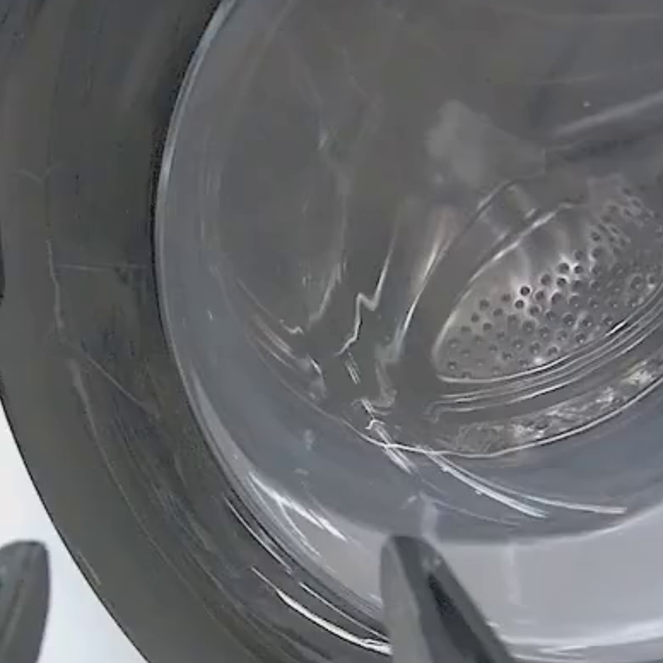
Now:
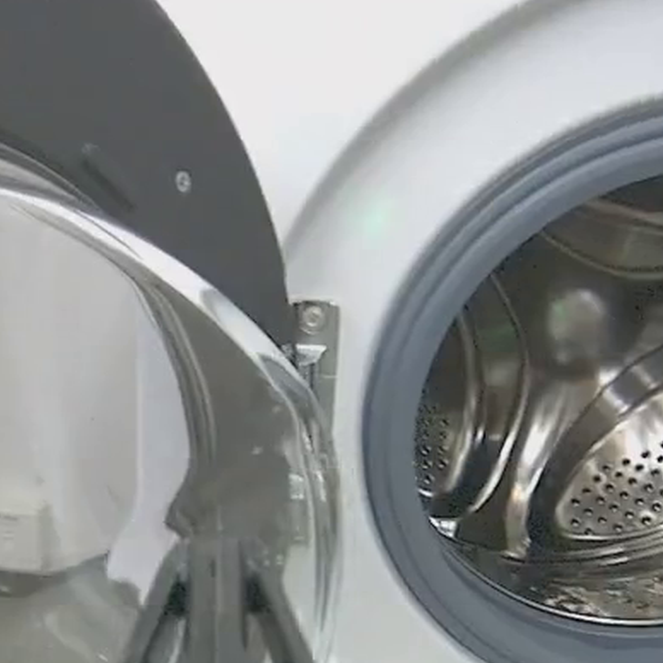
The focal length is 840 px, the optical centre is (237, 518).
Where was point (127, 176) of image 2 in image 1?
out of view
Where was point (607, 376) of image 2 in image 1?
[483, 199]
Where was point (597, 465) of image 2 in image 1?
[475, 300]
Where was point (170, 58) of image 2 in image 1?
out of view
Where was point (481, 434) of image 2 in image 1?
[349, 267]
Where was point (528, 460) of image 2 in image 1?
[403, 296]
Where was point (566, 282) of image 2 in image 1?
[442, 92]
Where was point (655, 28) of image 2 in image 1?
out of view
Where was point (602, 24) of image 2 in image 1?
out of view
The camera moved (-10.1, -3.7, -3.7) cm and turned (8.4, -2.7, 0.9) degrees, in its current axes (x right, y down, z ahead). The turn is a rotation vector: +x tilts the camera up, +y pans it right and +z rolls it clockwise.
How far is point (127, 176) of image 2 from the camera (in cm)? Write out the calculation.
Same point in image 1: out of view, so can't triangulate
Estimated depth: about 28.4 cm
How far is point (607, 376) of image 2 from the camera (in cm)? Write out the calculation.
Same point in image 1: (483, 199)
Lens distortion: small
With the camera's turn undone = (483, 199) rotated by (-8.4, 2.7, -0.9) degrees = (511, 326)
Disparity in x = 511 - 607 = -96 px
Pixels from centre = 511 - 237 = 274 px
Depth = (focal length * move right - pixels from centre * move ahead) / disparity = (840 * (-10.1) - 274 * (-3.7)) / (-96) = (-8484 - (-1013.8)) / (-96) = -7470.2 / (-96) = 77.8 cm
